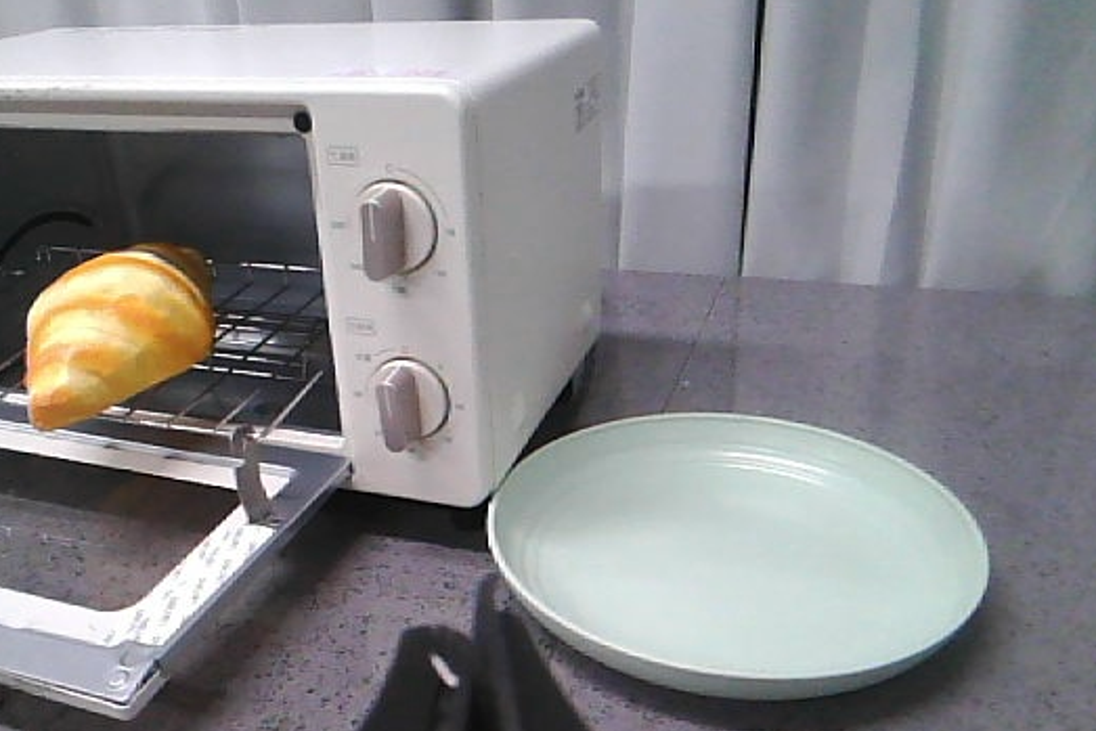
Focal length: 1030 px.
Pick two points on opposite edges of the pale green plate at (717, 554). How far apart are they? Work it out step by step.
Physical size: about 18.8 cm
Edge pixels: (489, 531), (985, 581)
Size in pixels = sqrt((985 - 489)^2 + (581 - 531)^2) = 499 px
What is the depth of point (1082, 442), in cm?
52.7
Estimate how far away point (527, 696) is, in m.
0.093
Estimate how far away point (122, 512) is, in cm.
51.4
